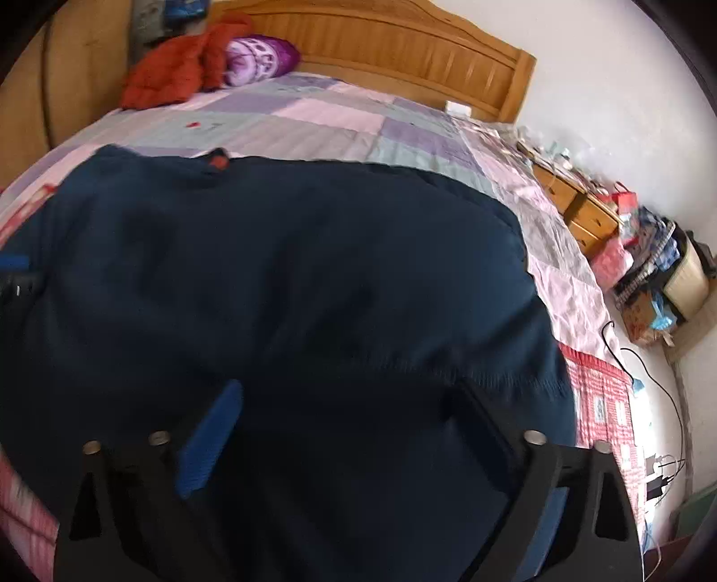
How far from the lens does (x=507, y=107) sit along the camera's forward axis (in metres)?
1.044

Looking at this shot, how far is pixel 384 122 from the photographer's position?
730mm

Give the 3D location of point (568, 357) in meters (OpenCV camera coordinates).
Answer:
(0.308, 0.079, 0.292)

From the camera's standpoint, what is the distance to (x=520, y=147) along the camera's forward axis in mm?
1053

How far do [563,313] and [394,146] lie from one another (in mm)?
523

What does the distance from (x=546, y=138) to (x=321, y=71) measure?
137.2 centimetres

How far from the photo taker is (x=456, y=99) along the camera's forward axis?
3.639 feet

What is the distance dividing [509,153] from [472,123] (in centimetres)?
33.8

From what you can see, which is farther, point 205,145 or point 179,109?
point 179,109

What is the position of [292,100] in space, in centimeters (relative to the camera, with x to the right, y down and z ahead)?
(-19.8, -70.8, 76.3)

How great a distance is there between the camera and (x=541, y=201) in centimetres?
66.8

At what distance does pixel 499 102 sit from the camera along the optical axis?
1046 millimetres

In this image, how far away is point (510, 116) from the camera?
1.078 meters

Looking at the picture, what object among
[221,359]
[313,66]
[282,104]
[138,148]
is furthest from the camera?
[313,66]

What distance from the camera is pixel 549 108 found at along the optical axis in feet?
3.207

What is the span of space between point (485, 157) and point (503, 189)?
25.4 cm

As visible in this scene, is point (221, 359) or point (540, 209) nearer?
point (221, 359)
